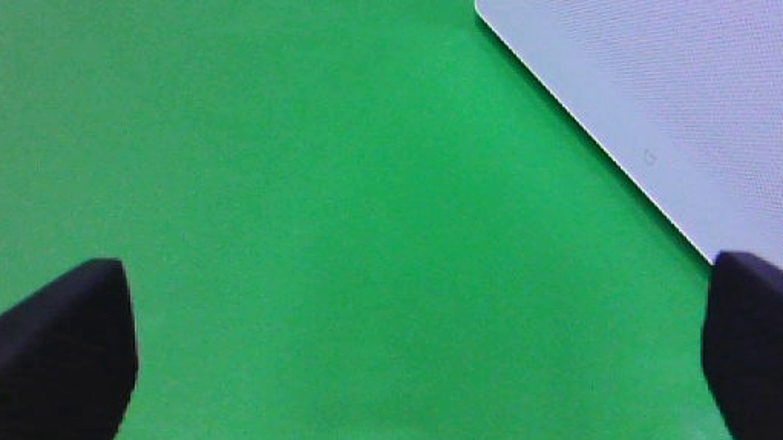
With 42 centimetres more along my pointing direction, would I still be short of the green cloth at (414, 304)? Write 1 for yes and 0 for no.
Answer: 0
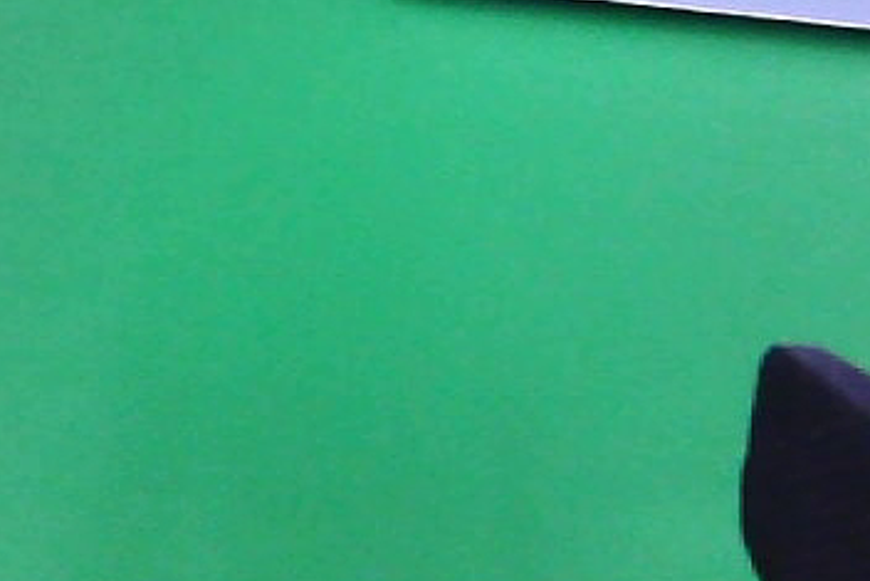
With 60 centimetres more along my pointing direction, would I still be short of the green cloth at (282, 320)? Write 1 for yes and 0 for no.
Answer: 0
